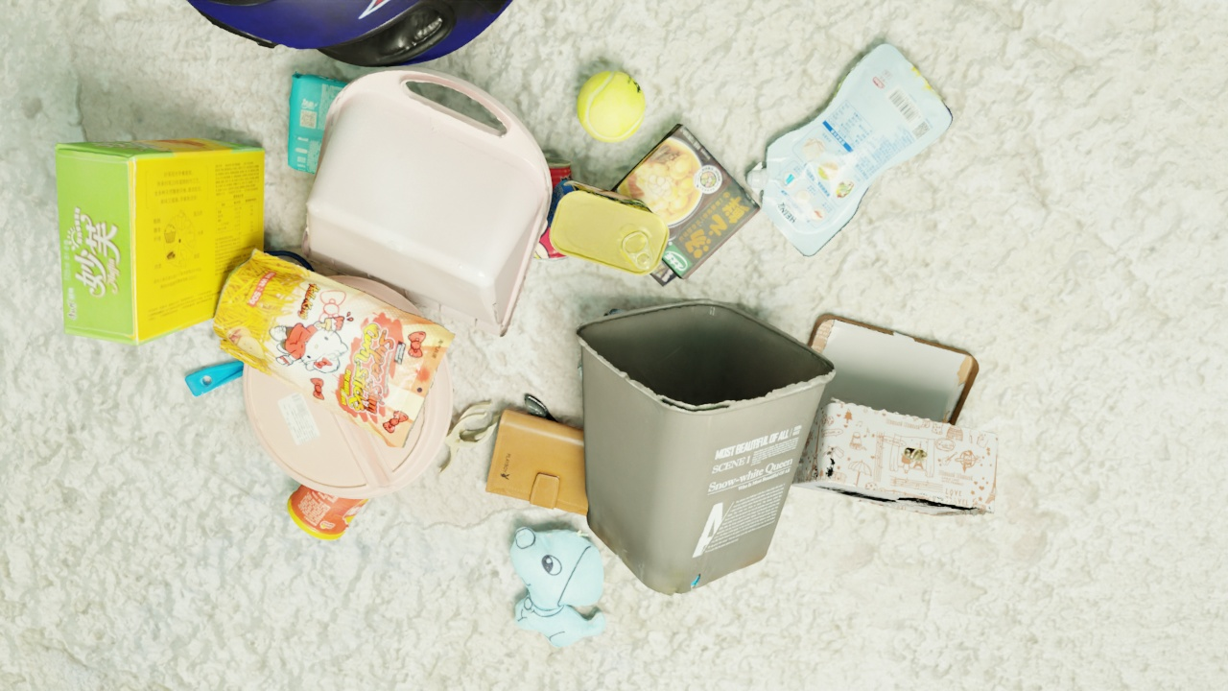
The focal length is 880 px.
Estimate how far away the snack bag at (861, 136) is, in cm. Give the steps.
Endpoints: (771, 221), (924, 76)
Actual span ~ 20.3 cm
Apparent span = sqrt((924 - 771)**2 + (221 - 76)**2) = 211 px
Depth = focal length * actual span / apparent span = 880 * 20.3 / 211 = 84.7 cm
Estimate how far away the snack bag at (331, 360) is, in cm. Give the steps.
Endpoints: (219, 294), (429, 390)
Actual span ~ 21.9 cm
Apparent span = sqrt((429 - 219)**2 + (390 - 294)**2) = 231 px
Depth = focal length * actual span / apparent span = 880 * 21.9 / 231 = 83.4 cm
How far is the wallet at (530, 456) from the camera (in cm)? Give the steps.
Endpoints: (487, 475), (588, 501)
Actual span ~ 11.2 cm
Apparent span = sqrt((588 - 487)**2 + (501 - 475)**2) = 104 px
Depth = focal length * actual span / apparent span = 880 * 11.2 / 104 = 94.8 cm
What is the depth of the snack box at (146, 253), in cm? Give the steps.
Endpoints: (60, 240), (264, 240)
Actual span ~ 18.3 cm
Apparent span = 264 - 60 = 204 px
Depth = focal length * actual span / apparent span = 880 * 18.3 / 204 = 78.9 cm
